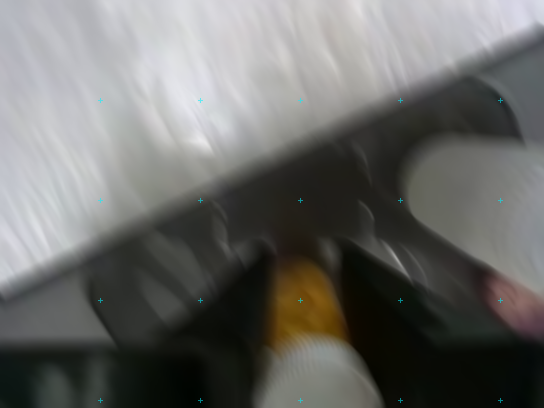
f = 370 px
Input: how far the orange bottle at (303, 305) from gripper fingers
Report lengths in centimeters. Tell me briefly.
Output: 2.3 cm in a straight line.
